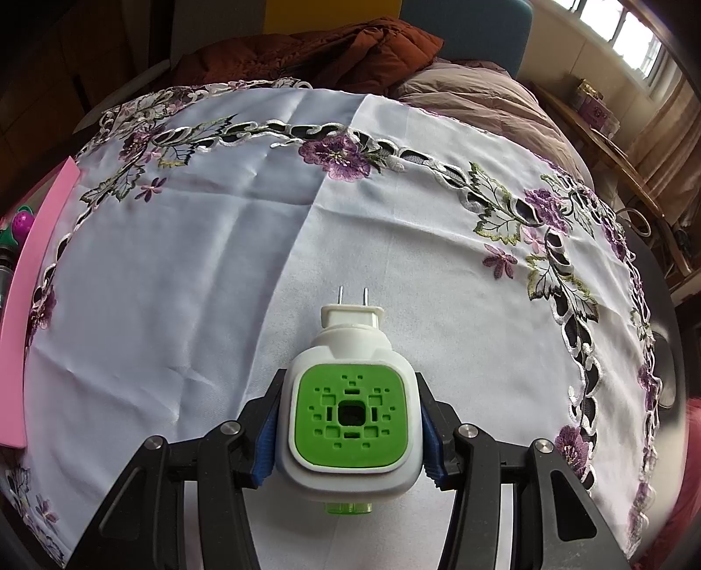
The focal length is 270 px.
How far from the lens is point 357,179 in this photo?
6.99 inches

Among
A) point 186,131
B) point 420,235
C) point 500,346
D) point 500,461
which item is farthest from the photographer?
point 186,131

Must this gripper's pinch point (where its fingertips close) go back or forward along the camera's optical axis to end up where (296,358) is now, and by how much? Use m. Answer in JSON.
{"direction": "back", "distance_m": 0.037}

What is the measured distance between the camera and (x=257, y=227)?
0.496ft

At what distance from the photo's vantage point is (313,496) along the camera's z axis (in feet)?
0.23

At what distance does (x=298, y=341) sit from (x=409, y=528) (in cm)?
10.8

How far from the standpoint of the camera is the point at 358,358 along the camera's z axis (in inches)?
3.56

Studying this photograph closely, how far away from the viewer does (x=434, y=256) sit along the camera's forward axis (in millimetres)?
158

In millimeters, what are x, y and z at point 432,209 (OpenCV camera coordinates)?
(58, -68, 174)

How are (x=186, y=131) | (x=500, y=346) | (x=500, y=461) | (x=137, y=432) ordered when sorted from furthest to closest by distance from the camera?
(x=186, y=131) → (x=500, y=346) → (x=137, y=432) → (x=500, y=461)

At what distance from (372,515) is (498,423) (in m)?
0.08

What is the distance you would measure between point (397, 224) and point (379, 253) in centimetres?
2.7

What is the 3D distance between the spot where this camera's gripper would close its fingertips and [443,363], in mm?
49

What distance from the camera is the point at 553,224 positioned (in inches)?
7.70

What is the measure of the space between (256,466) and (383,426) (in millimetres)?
40

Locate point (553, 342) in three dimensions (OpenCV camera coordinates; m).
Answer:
(0.140, 0.025, 0.145)

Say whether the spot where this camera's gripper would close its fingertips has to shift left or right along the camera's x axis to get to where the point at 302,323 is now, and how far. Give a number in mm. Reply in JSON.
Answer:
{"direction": "left", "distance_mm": 24}

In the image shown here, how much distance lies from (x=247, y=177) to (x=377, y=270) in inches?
4.55

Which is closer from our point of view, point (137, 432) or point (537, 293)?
point (137, 432)

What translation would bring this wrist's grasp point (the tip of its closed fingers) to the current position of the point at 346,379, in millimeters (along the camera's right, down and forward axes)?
(-2, -13, -44)

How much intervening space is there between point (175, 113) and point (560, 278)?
442 mm

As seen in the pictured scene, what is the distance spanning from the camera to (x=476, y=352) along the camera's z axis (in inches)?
5.39

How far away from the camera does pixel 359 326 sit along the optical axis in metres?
0.10

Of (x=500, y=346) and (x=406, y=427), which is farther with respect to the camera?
(x=500, y=346)

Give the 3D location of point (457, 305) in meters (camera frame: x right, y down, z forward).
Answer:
(0.063, -0.001, 0.147)

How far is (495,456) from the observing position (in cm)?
6.2

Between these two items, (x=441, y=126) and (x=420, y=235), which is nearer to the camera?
(x=420, y=235)
